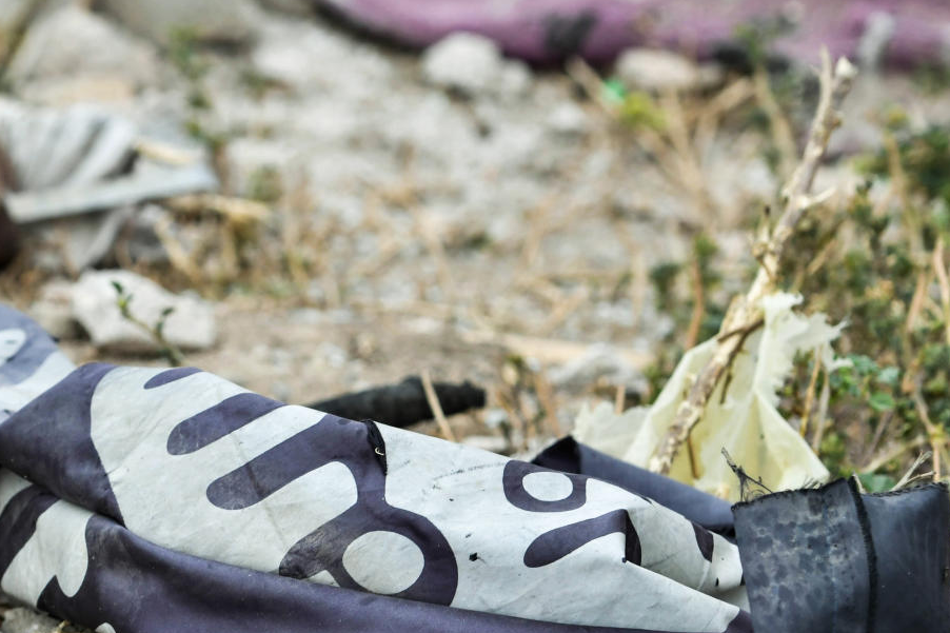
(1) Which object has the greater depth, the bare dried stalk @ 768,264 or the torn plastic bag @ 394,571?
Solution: the bare dried stalk
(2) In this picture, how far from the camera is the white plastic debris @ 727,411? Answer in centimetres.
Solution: 78.7 centimetres
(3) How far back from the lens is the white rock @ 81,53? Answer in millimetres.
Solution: 1585 millimetres
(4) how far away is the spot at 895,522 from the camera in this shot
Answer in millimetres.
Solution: 588 millimetres
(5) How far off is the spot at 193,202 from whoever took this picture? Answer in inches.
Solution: 51.7 inches
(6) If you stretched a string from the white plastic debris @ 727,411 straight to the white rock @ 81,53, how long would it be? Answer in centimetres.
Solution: 97.0 centimetres
